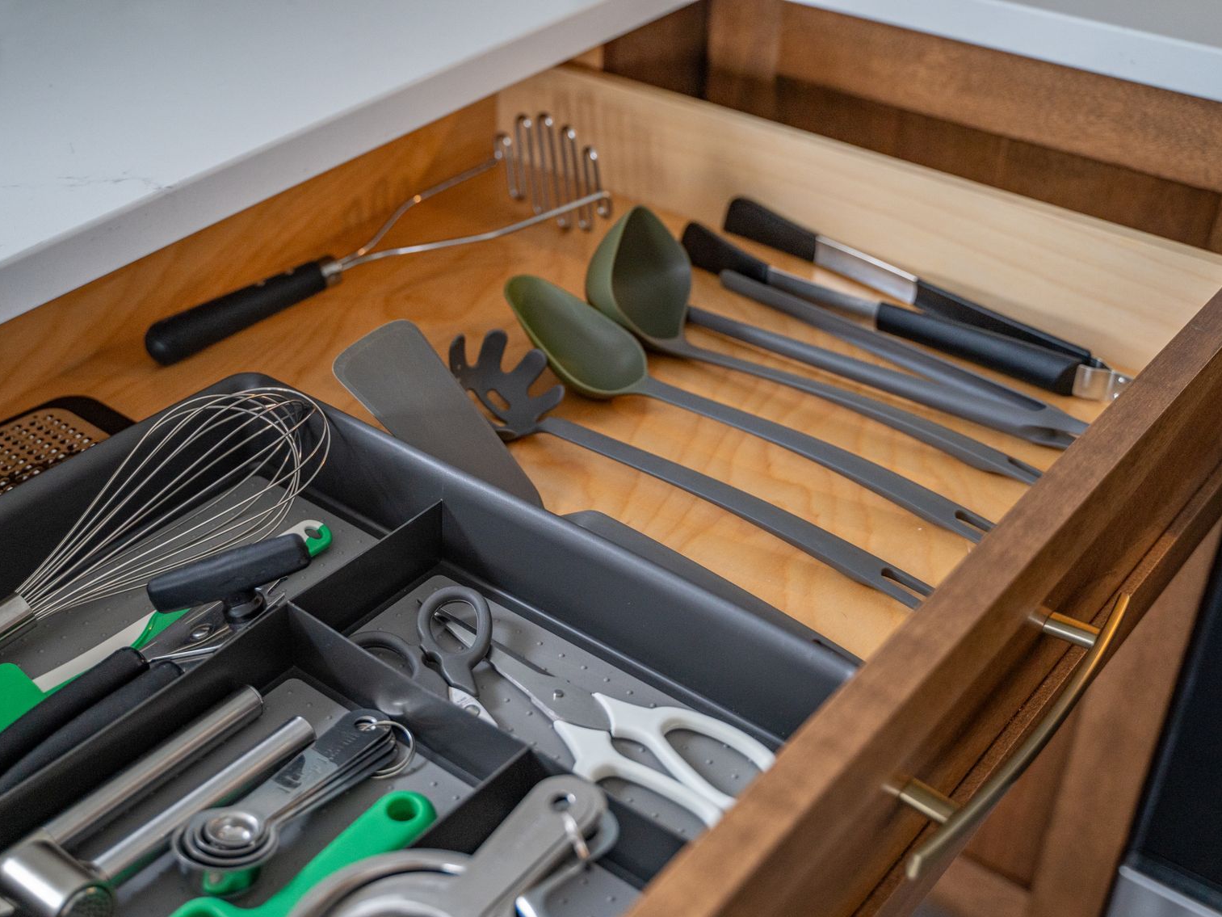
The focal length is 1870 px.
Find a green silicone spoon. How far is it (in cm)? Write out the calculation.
Location: (625, 374)
Endpoints: (504, 290), (983, 532)
Size in the image = √((983 - 504)² + (532 - 290)²) = 537 px
True size ≈ 27.1 cm
Depth = focal length × true size / size in the image = 1870 × 27.1 / 537 = 94.4 cm
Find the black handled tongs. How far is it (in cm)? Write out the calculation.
Location: (934, 306)
Endpoints: (723, 222), (1119, 393)
Size in the image = √((1119 - 723)² + (393 - 222)²) = 431 px
True size ≈ 22.5 cm
Depth = focal length × true size / size in the image = 1870 × 22.5 / 431 = 97.6 cm
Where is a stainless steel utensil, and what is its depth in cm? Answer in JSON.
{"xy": [135, 527], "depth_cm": 85.0}
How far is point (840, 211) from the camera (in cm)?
103.1
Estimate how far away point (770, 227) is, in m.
1.046
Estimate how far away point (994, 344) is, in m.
0.947
